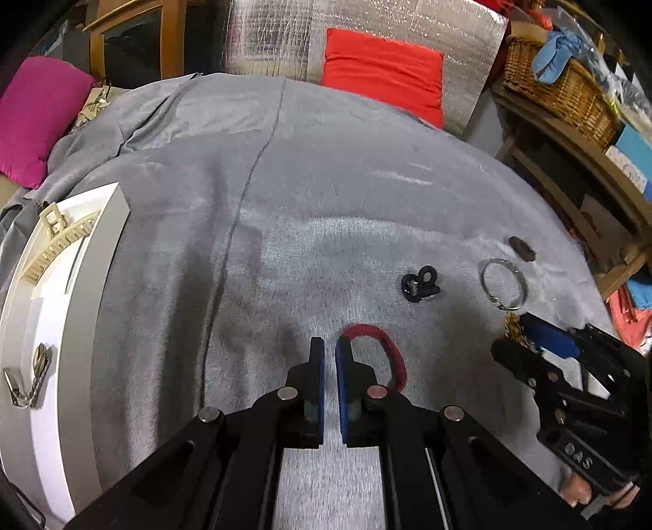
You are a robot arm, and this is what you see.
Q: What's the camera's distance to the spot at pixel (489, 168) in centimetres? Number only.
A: 45.1
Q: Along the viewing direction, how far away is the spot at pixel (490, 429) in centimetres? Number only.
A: 13.6
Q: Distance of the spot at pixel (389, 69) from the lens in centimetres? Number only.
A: 54.6
